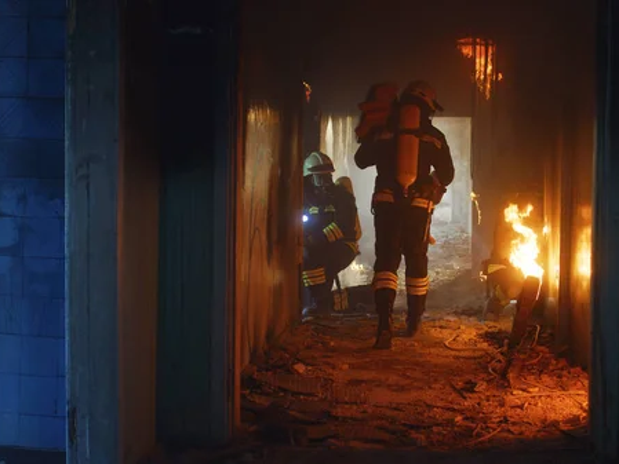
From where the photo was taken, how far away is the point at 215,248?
4051mm

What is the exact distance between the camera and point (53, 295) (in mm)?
4140

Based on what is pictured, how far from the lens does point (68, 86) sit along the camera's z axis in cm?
359

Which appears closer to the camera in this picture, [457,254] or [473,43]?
[473,43]

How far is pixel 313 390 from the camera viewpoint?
5608 mm

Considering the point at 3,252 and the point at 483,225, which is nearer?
the point at 3,252

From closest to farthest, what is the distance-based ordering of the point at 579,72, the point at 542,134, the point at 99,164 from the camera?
the point at 99,164, the point at 579,72, the point at 542,134

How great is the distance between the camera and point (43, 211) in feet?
13.4

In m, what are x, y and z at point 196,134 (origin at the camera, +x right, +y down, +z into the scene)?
(-0.59, -0.51, 4.07)

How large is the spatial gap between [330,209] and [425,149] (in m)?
2.07

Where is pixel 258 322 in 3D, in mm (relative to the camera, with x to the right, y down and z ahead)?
(-418, 749, 6340)

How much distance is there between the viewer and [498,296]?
8277 millimetres

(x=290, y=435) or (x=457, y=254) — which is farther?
(x=457, y=254)

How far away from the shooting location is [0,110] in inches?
160

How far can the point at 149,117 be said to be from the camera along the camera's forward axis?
3.93 metres

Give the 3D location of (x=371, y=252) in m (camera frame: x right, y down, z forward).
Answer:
(1.30, 0.43, 16.02)

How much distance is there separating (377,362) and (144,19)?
376cm

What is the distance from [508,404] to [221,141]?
275 cm

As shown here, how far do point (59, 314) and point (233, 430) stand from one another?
3.68 feet

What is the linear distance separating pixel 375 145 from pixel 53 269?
13.0ft

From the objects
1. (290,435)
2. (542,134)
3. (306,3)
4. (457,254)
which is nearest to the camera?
(290,435)

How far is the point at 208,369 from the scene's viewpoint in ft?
13.5

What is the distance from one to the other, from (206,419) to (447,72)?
8752 mm
